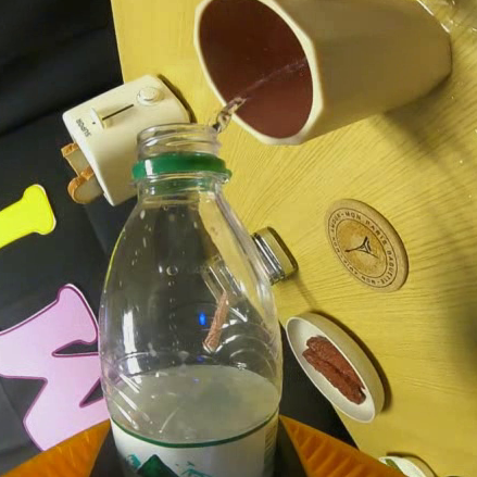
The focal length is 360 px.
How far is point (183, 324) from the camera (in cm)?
9.9
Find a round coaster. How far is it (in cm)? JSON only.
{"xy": [364, 245], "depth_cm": 27.6}
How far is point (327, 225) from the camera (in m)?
0.31
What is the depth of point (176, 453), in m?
0.10
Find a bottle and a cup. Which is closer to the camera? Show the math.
Bottle: pixel (191, 351), depth ≈ 10.0 cm
Cup: pixel (319, 57), depth ≈ 7.3 cm
Depths: 7.3 < 10.0
Answer: cup
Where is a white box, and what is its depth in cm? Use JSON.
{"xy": [121, 134], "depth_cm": 41.4}
